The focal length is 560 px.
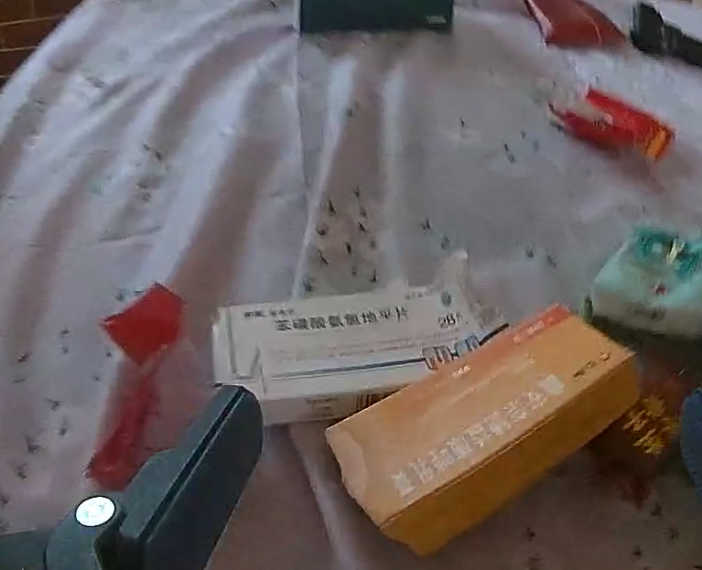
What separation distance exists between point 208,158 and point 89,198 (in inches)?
3.22

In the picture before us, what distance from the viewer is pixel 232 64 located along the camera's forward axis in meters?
0.43

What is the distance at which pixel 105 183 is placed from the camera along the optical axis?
33.3 cm

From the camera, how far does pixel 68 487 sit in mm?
199

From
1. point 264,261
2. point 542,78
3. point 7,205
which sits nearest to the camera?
point 264,261

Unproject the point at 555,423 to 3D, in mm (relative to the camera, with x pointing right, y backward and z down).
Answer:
(66, -175, 47)

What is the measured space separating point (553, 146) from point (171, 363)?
290 mm

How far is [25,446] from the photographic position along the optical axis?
210mm

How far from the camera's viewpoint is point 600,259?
0.29 metres

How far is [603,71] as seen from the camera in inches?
17.58

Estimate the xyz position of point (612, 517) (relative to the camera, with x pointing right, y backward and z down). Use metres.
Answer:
(0.097, -0.190, 0.094)

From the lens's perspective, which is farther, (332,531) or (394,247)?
(394,247)

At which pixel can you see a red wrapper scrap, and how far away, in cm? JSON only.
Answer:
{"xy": [142, 328], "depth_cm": 19.4}

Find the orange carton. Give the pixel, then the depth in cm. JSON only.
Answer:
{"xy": [485, 423], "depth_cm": 18.3}

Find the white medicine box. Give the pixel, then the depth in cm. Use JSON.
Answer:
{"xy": [347, 350], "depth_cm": 22.8}

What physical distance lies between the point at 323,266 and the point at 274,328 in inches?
2.15

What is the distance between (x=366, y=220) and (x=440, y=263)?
50 mm

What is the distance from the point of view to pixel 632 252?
258mm

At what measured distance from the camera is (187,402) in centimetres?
19.5

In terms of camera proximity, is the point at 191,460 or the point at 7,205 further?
the point at 7,205

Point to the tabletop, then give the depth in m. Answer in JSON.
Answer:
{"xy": [110, 140], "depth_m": 0.367}
